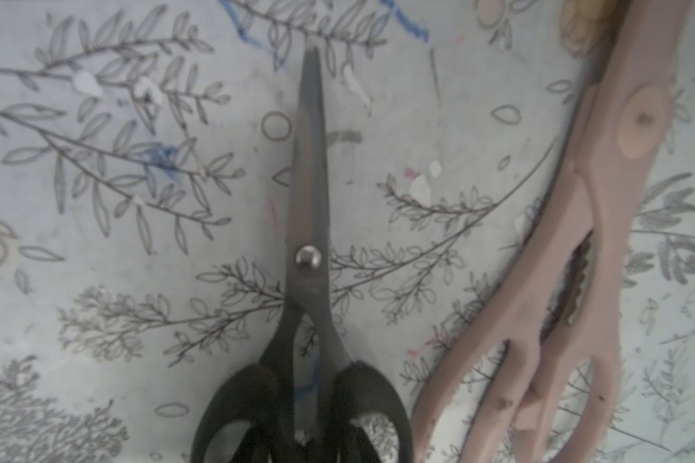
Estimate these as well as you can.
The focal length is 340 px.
Q1. If you swept your gaze across the photo from one side edge to the other, which edge, left or right, should you start from to reach the pinkish scissors located at (625,107) as early as possible?
[a] left [b] right
A1. [b]

Q2. If someone said the pinkish scissors located at (625,107) is to the right of the black scissors located at (255,400) in this photo, would they be wrong?
[a] no [b] yes
A2. [a]

